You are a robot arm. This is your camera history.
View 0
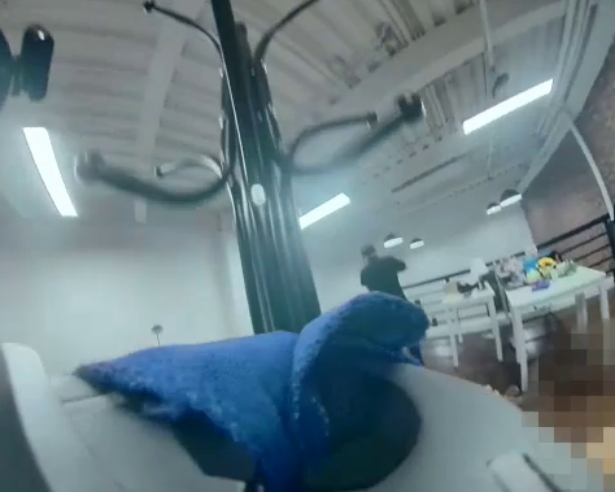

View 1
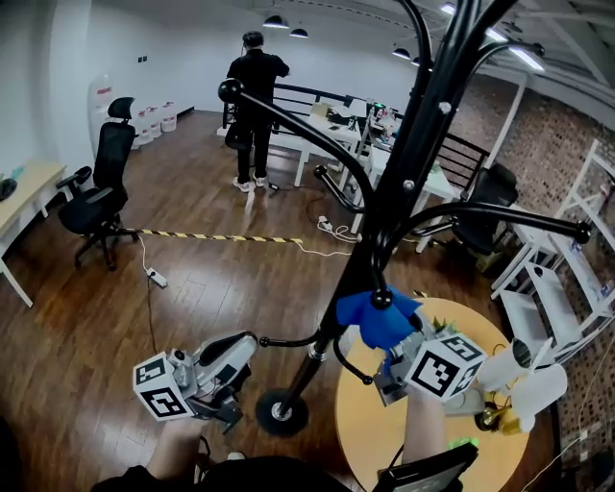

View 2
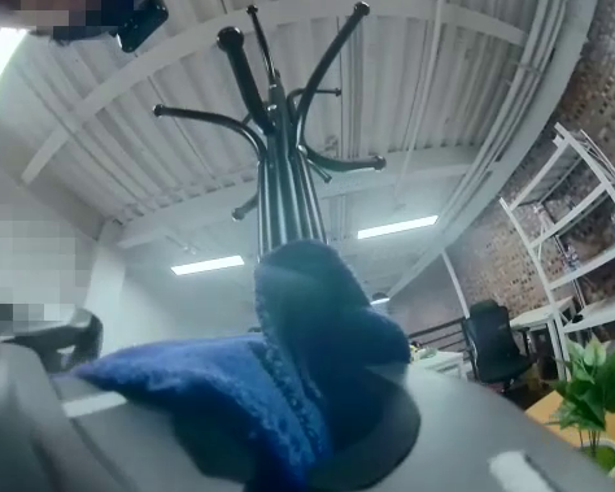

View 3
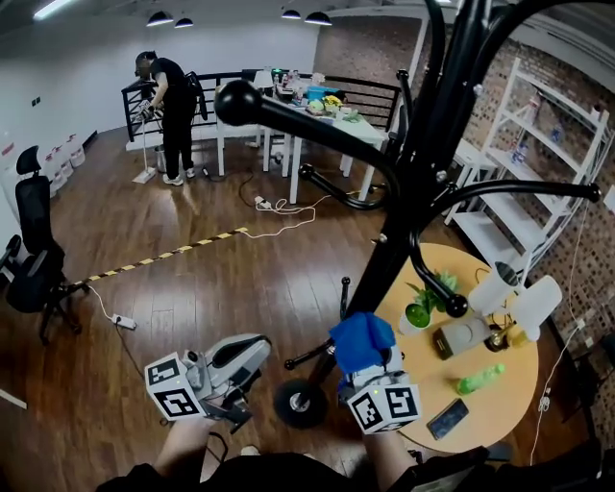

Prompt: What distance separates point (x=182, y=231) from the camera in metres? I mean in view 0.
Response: about 2.90 m

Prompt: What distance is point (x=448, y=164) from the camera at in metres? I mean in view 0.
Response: about 2.95 m

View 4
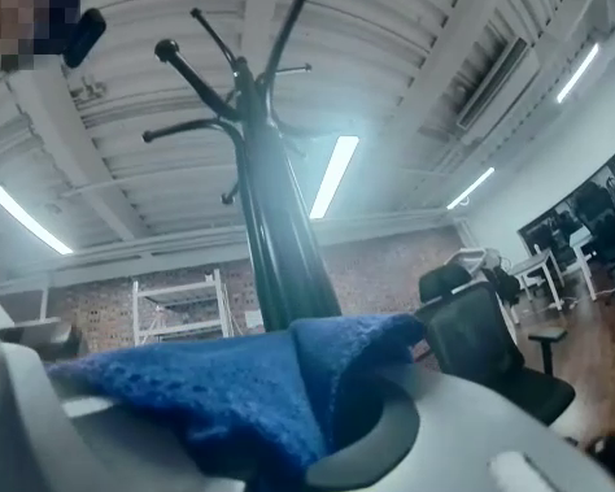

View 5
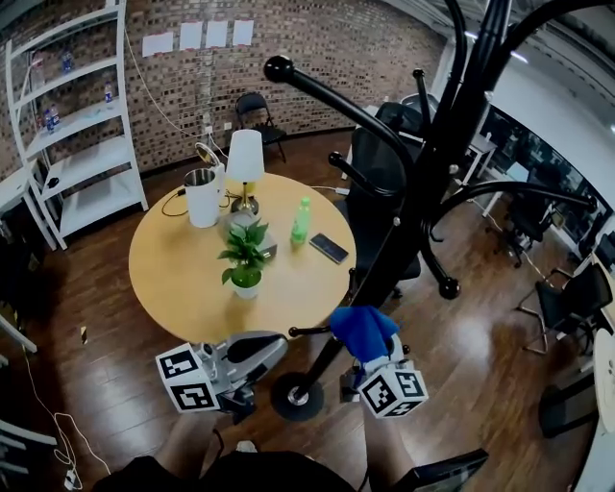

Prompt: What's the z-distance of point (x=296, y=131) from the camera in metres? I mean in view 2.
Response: about 0.21 m

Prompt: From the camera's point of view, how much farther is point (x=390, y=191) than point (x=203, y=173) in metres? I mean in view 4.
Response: about 1.48 m

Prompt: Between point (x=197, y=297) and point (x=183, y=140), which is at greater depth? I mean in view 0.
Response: point (x=197, y=297)

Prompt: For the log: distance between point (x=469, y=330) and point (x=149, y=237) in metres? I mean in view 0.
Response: about 5.14 m

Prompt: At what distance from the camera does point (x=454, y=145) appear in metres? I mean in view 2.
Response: about 2.09 m

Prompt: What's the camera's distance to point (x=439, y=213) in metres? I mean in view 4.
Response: about 3.96 m

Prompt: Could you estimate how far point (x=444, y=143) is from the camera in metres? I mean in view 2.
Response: about 2.07 m

